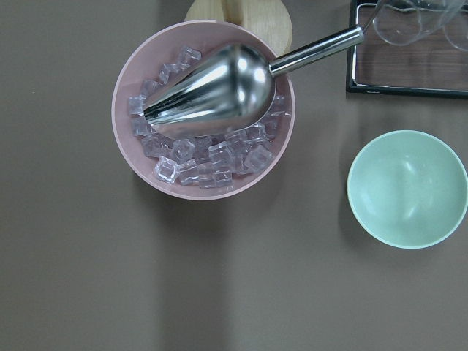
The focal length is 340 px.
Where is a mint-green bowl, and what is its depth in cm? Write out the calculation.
Position in the image: (408, 180)
Opposite edges: (407, 130), (407, 248)
Size in the image = 248 - 130 = 118 px
Actual size ≈ 13.5 cm
Depth = focal length · actual size / size in the image = 340 · 13.5 / 118 = 38.9 cm
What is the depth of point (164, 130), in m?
0.382
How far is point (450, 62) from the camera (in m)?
0.447
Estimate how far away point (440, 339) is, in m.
0.419
